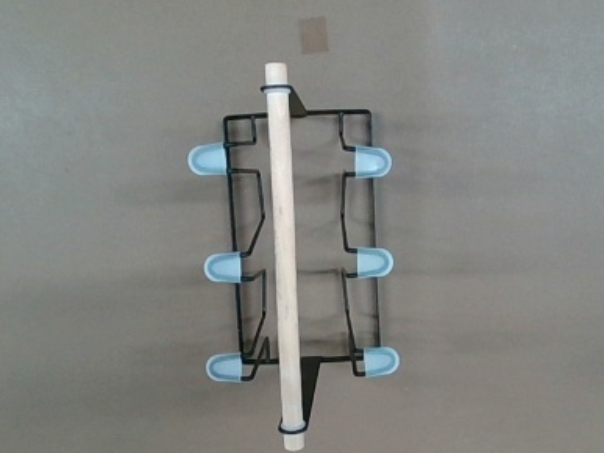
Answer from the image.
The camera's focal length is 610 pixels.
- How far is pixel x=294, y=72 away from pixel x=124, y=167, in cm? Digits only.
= 17.6
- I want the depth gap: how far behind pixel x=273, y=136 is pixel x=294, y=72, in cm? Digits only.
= 17.2
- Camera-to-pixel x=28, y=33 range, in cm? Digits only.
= 56.5
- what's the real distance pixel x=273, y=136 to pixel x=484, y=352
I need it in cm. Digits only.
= 31.1
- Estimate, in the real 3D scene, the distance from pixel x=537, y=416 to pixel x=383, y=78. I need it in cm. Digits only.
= 34.9
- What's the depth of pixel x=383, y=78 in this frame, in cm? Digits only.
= 54.3
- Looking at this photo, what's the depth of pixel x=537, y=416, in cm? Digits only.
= 55.4
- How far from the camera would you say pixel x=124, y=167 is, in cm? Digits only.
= 56.8
